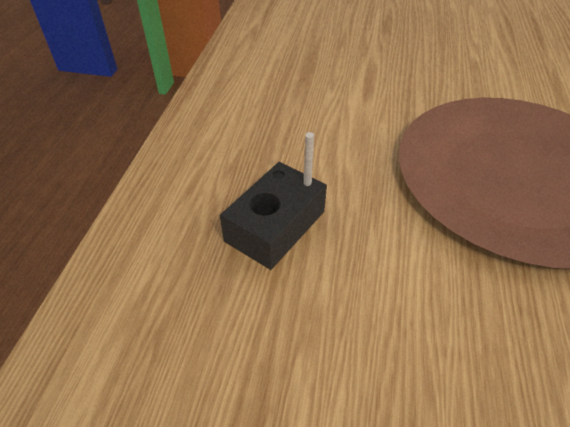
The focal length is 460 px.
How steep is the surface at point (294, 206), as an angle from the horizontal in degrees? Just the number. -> 0
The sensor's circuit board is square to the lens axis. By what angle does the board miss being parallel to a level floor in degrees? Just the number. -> 42
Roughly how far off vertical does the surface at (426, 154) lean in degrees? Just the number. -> 81
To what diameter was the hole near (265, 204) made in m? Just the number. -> 0.029
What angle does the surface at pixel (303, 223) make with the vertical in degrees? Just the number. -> 0
